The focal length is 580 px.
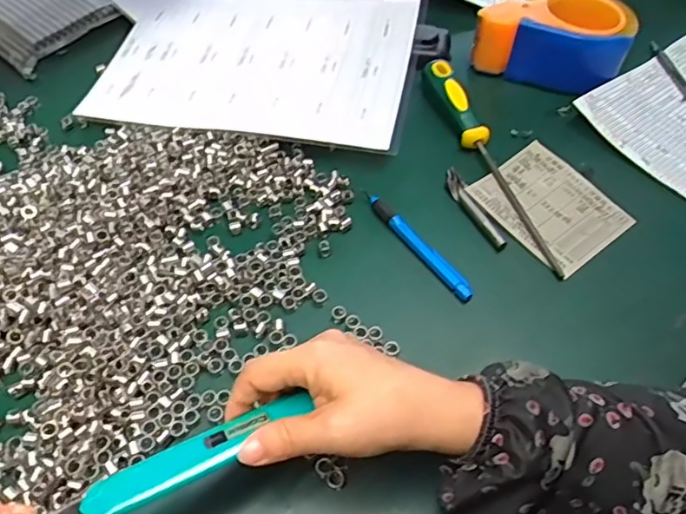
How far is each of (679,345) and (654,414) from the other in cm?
14.1

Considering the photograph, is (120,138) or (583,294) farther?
(120,138)

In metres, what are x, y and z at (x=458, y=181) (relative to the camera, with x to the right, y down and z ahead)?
(0.098, -0.065, 0.495)

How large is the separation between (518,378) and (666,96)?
0.407 m

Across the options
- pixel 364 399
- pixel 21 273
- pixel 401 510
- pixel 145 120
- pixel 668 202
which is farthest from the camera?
pixel 145 120

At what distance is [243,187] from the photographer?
494 mm

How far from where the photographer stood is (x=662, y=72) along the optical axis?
1.949 feet

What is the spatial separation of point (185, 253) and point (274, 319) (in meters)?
0.094

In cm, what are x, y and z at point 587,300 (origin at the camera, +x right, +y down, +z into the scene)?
(18.6, 3.3, 44.2)

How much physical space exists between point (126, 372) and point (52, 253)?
11.6 centimetres

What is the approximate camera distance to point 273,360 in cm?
30.8

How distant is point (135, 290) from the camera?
42.8 cm

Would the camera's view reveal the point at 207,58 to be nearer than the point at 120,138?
No

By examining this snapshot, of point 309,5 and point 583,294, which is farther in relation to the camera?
point 309,5

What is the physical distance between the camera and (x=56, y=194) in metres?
0.470

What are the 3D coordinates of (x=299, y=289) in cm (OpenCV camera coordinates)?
(-3.3, 2.4, 43.1)

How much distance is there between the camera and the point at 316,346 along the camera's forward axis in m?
0.303

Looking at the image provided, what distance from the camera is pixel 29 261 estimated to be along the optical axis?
0.428 m

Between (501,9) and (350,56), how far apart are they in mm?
150

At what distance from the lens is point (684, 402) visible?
0.317m

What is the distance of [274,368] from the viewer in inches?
12.07

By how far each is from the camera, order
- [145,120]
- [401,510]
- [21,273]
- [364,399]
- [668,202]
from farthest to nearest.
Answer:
[145,120] → [668,202] → [21,273] → [401,510] → [364,399]

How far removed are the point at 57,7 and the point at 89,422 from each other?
0.493 metres
